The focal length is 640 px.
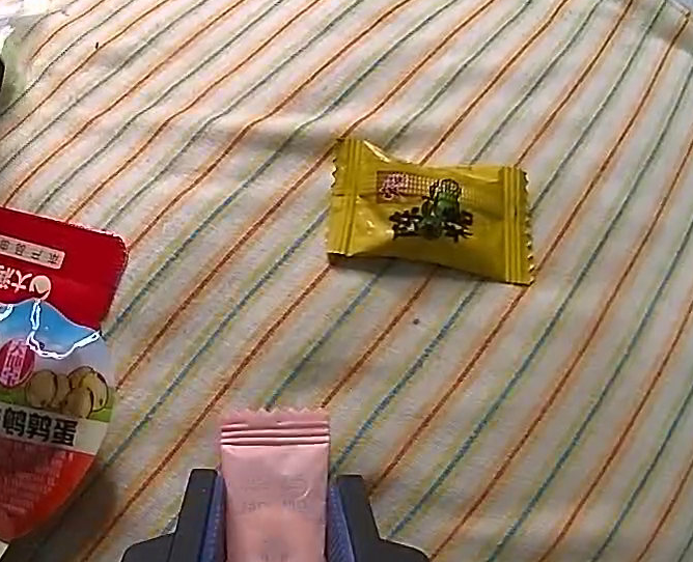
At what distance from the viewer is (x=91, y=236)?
5.49 inches

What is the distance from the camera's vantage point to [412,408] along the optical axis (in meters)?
0.130

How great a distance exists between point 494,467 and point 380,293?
4.5 centimetres

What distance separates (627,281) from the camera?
0.145 m

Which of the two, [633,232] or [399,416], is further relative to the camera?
[633,232]

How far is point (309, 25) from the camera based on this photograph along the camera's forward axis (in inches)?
6.80

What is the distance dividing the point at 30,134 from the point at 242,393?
93 millimetres

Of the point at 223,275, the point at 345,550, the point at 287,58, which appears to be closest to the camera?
the point at 345,550

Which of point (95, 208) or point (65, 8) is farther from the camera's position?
point (65, 8)

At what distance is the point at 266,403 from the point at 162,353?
2.5 cm

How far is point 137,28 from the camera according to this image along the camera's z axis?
0.170 metres

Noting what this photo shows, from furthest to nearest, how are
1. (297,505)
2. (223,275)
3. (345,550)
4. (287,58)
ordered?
(287,58), (223,275), (297,505), (345,550)

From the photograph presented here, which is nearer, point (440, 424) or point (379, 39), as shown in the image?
point (440, 424)

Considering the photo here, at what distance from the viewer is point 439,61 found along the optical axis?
0.559 ft

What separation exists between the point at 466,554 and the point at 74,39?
17.2 centimetres

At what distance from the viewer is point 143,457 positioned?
124 millimetres

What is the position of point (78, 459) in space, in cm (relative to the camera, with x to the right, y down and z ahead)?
(-5.1, 3.4, 11.1)

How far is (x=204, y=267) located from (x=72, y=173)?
4.5cm

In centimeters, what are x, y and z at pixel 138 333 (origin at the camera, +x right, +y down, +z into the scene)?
(-4.5, 1.1, 13.4)

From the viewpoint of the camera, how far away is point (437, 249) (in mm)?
141

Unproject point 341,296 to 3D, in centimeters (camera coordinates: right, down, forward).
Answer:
(-0.1, 0.3, 13.9)

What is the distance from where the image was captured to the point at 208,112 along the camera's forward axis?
15.7 centimetres

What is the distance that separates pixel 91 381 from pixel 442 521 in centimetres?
7.5
